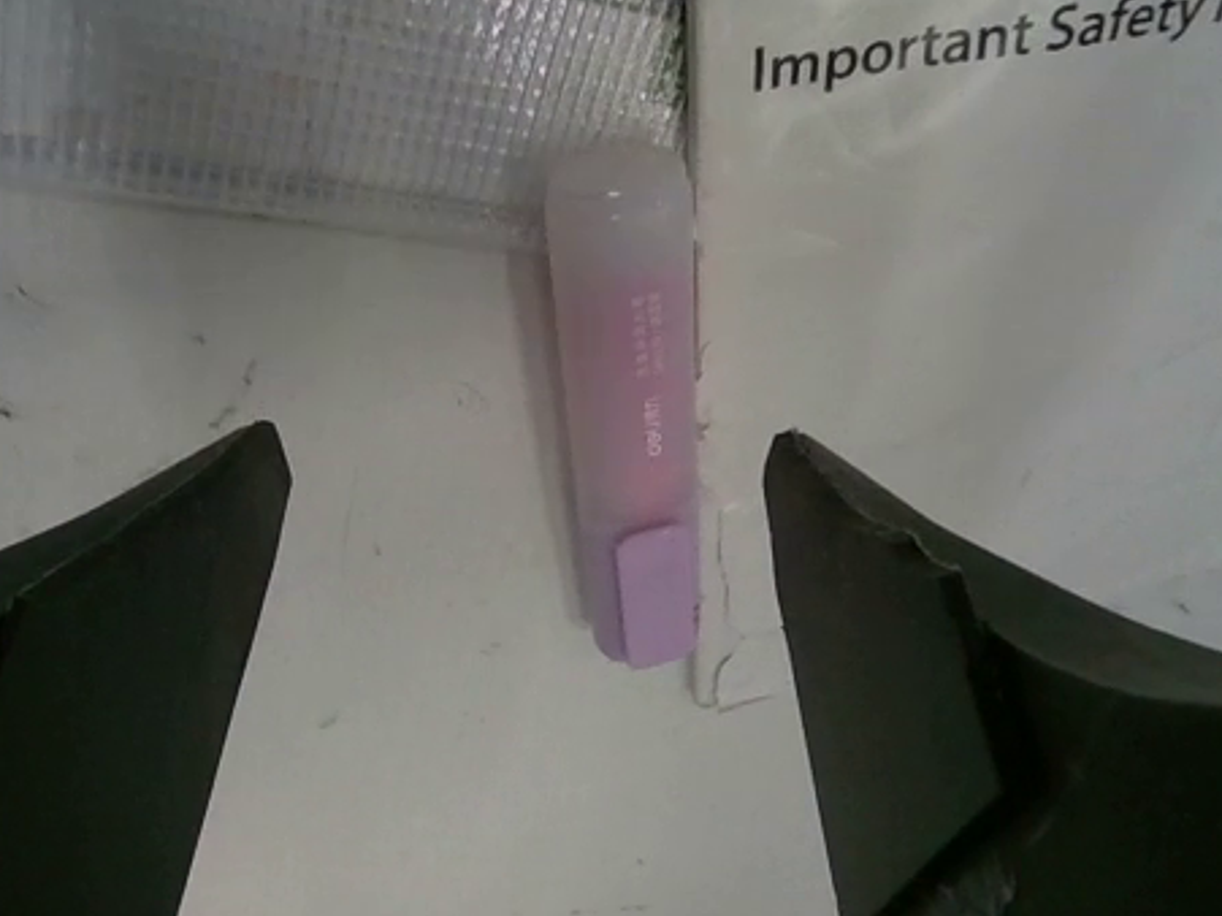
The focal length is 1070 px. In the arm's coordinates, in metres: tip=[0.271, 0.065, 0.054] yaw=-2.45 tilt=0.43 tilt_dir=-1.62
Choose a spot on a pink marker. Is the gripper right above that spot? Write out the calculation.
Pink marker: at (619, 402)
Spot straight below the gripper: (463, 309)
Offset right in the picture ~ 0.024 m
Offset up in the picture ~ -0.016 m
Picture right, in the arm's axes = (cos(yaw), sin(yaw)) = (cos(-2.45), sin(-2.45)) = (-0.770, -0.638)
Picture up, in the arm's axes = (-sin(yaw), cos(yaw)) = (0.638, -0.770)
Move = offset right * picture right + offset up * picture up = 0.024 * (-0.770, -0.638) + (-0.016) * (0.638, -0.770) = (-0.029, -0.003) m
Target = tip + move = (0.271, 0.065) + (-0.029, -0.003) = (0.242, 0.062) m
Distance to move = sqrt((-0.029)**2 + (-0.003)**2) = 0.029 m
Lined up (within 0.02 m)? 0.029 >= 0.02, so no
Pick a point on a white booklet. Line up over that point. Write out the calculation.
White booklet: at (1058, 126)
Spot straight below the gripper: (463, 309)
Offset right in the picture ~ 0.101 m
Offset up in the picture ~ 0.028 m
Picture right, in the arm's axes = (cos(yaw), sin(yaw)) = (cos(-2.45), sin(-2.45)) = (-0.770, -0.638)
Picture up, in the arm's axes = (-sin(yaw), cos(yaw)) = (0.638, -0.770)
Move = offset right * picture right + offset up * picture up = 0.101 * (-0.770, -0.638) + 0.028 * (0.638, -0.770) = (-0.060, -0.086) m
Target = tip + move = (0.271, 0.065) + (-0.060, -0.086) = (0.211, -0.021) m
Distance to move = sqrt((-0.060)**2 + (-0.086)**2) = 0.105 m
Already lined up (within 0.02 m)? 0.105 >= 0.02, so no
